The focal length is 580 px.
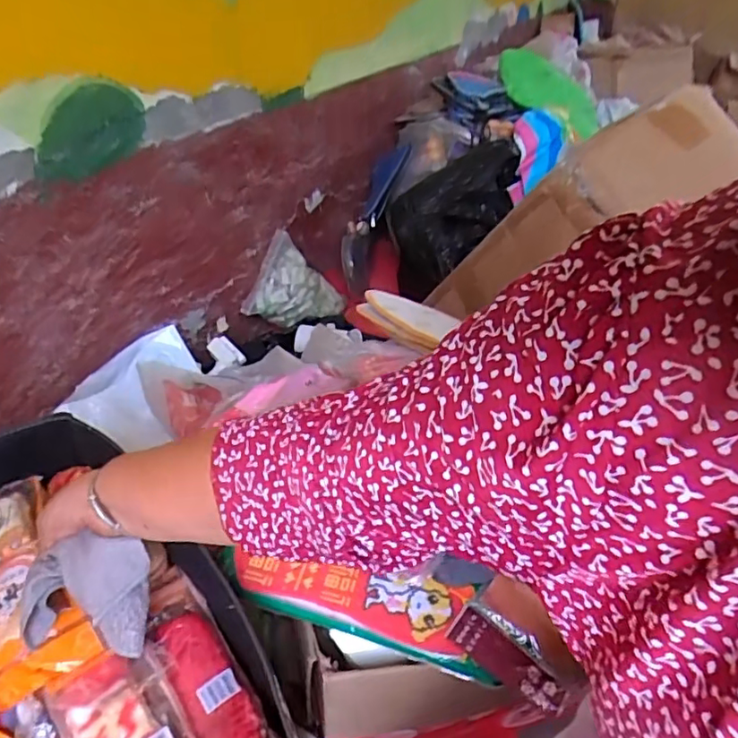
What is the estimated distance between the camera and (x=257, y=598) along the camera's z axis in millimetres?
546

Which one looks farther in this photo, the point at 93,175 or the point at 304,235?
the point at 304,235

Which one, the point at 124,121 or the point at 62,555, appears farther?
the point at 124,121

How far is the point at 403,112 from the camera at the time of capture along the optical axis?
1.712 meters

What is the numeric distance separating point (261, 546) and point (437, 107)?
1638 mm

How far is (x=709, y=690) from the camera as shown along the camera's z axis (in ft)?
0.695

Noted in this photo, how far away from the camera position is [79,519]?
0.507 meters

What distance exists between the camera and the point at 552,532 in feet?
0.817

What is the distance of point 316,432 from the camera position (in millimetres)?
345

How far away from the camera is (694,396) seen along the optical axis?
0.186m

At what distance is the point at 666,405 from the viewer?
19.1cm

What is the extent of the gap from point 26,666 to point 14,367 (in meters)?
0.512

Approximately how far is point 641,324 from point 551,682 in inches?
16.47

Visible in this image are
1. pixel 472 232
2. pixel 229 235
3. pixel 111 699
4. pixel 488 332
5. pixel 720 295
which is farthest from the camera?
pixel 472 232

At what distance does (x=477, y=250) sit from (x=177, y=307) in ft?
2.041

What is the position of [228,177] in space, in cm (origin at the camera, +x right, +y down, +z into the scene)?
(-28.5, -38.8, 118.7)

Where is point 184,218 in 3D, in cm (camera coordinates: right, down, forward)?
(-34.8, -28.6, 110.7)

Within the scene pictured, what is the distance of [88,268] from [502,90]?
123.1 cm

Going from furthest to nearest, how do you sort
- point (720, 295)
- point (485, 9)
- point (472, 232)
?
point (485, 9), point (472, 232), point (720, 295)

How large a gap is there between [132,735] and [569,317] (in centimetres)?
47.2

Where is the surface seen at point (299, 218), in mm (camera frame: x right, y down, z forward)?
(-172, -374, 1451)

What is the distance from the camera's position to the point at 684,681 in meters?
0.226

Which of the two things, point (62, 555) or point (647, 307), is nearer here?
point (647, 307)
